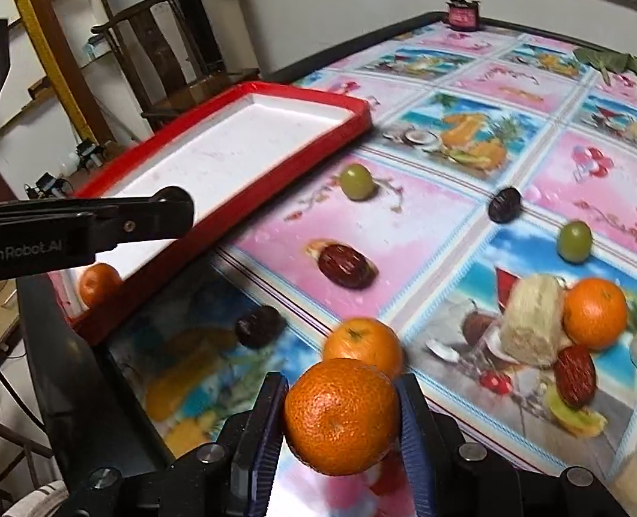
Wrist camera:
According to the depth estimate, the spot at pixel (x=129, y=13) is 122.9cm from the camera.
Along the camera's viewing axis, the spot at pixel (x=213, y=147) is 37.1cm out.
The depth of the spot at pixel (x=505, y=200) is 21.2cm.
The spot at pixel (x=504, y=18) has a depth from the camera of 103.7cm.
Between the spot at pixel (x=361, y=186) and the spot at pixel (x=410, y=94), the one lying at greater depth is the spot at pixel (x=410, y=94).
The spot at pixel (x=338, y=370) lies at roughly 10.6cm from the camera.
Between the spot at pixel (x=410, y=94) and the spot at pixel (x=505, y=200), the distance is 21.9cm.
